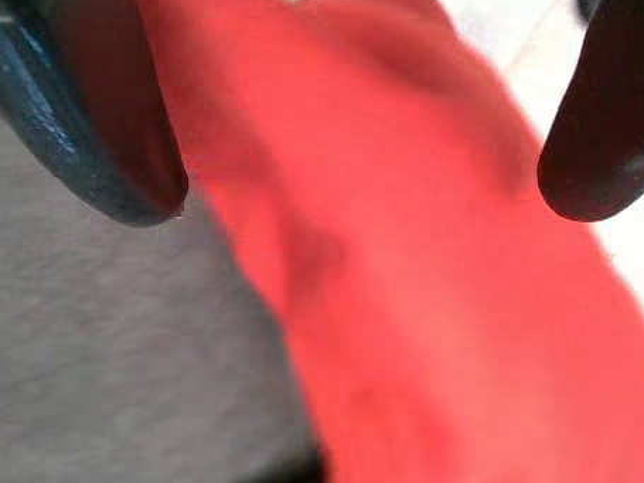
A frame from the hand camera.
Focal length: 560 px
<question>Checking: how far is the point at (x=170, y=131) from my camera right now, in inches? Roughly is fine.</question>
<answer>About 4 in</answer>
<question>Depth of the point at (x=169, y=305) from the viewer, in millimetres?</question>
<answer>About 227 mm</answer>
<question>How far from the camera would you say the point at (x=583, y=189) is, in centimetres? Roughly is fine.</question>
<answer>About 9 cm</answer>
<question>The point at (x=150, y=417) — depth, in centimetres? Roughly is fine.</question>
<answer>About 24 cm</answer>
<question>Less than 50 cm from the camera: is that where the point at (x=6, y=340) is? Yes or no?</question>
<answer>Yes</answer>
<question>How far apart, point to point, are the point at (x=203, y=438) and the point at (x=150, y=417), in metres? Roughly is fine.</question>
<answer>About 0.03 m</answer>
